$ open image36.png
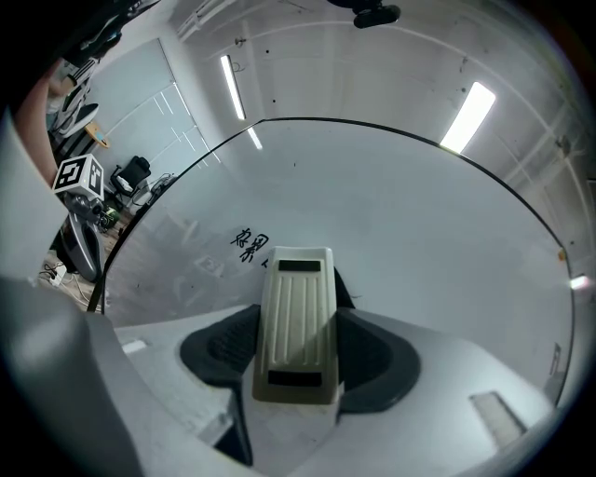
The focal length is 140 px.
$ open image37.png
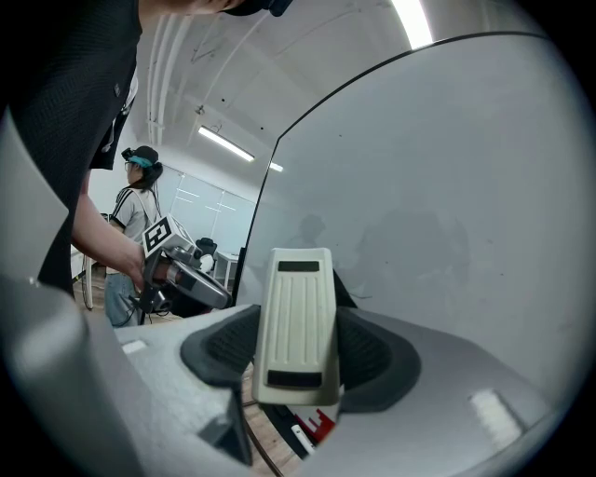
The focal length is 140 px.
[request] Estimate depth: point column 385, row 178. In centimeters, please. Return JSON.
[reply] {"value_cm": 18.4}
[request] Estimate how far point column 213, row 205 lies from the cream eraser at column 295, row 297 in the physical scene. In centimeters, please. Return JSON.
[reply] {"value_cm": 411.8}
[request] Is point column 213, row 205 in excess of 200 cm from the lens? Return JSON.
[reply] {"value": true}
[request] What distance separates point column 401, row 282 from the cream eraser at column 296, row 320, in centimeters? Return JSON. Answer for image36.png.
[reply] {"value_cm": 10.7}
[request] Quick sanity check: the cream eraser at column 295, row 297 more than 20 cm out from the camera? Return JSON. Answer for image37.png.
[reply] {"value": false}
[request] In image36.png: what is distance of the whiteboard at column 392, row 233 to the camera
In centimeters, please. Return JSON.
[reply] {"value_cm": 14.4}
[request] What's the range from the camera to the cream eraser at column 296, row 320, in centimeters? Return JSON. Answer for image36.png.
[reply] {"value_cm": 8.5}
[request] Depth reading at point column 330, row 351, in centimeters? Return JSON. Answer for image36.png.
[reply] {"value_cm": 7.2}
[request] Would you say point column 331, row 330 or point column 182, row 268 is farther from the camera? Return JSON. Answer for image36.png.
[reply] {"value": "point column 182, row 268"}
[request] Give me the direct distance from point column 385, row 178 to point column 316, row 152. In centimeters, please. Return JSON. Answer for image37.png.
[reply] {"value_cm": 23.1}
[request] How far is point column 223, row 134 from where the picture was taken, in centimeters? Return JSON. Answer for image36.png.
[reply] {"value_cm": 287.2}
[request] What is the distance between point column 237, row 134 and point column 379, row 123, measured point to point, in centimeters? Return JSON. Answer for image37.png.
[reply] {"value_cm": 373.4}
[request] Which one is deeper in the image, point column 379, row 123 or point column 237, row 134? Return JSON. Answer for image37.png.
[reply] {"value": "point column 237, row 134"}
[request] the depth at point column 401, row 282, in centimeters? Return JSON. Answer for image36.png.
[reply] {"value_cm": 11.6}
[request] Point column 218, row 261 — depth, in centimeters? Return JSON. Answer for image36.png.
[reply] {"value_cm": 16.7}
